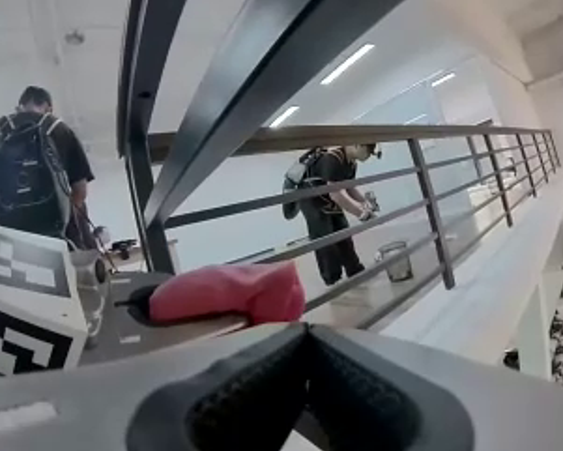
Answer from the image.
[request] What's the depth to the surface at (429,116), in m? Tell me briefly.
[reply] Roughly 4.06 metres.
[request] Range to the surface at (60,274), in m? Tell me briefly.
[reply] 0.16 metres from the camera.
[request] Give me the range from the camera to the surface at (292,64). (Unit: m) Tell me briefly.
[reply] 0.10 metres, roughly.
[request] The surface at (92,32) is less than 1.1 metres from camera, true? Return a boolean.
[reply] false
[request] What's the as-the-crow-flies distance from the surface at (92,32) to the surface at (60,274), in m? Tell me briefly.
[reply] About 3.21 metres, straight-line.
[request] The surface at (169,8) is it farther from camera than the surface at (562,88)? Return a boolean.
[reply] false
